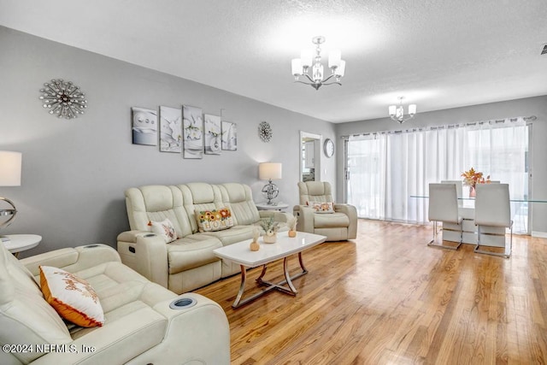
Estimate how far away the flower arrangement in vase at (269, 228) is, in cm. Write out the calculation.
Edges: (269, 217), (269, 243)
True size ≈ 27.0 cm
Apparent size = 243 - 217 = 26 px
Focal length ≈ 270 px
Depth = focal length · true size / apparent size = 270 · 27.0 / 26 = 280.4 cm
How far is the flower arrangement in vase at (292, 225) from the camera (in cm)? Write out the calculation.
Edges: (292, 216), (292, 237)
True size ≈ 28.6 cm
Apparent size = 237 - 216 = 21 px
Depth = focal length · true size / apparent size = 270 · 28.6 / 21 = 367.7 cm
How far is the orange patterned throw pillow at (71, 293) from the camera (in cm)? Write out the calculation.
Edges: (39, 279), (104, 318)
True size ≈ 35.4 cm
Apparent size = √((104 - 39)² + (318 - 279)²) = 76 px
Depth = focal length · true size / apparent size = 270 · 35.4 / 76 = 125.8 cm
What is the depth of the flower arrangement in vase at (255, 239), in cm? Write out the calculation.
Edges: (254, 227), (254, 251)
True size ≈ 22.4 cm
Apparent size = 251 - 227 = 24 px
Depth = focal length · true size / apparent size = 270 · 22.4 / 24 = 252.0 cm
